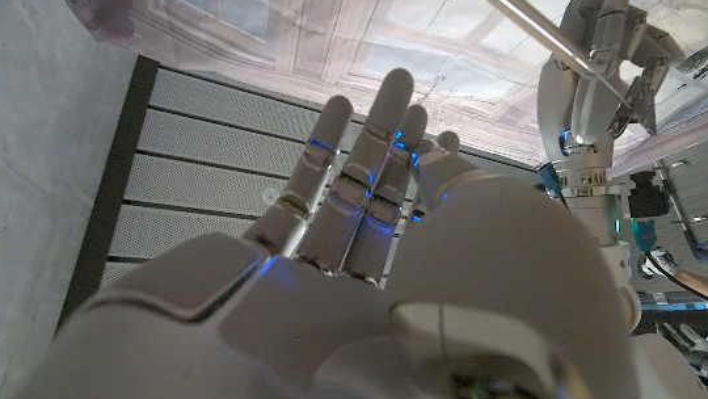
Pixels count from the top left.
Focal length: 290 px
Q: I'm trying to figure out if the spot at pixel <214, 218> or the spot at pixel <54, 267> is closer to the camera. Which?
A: the spot at pixel <54, 267>
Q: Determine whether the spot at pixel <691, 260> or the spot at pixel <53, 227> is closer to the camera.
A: the spot at pixel <53, 227>
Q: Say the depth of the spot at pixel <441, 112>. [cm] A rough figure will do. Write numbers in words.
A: seventy-seven centimetres
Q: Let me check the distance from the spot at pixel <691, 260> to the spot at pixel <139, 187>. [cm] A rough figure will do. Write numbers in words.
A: two hundred sixty-six centimetres
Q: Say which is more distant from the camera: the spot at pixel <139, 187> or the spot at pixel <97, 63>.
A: the spot at pixel <139, 187>
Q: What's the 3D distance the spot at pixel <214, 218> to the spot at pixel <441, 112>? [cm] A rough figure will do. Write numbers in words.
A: ninety-eight centimetres
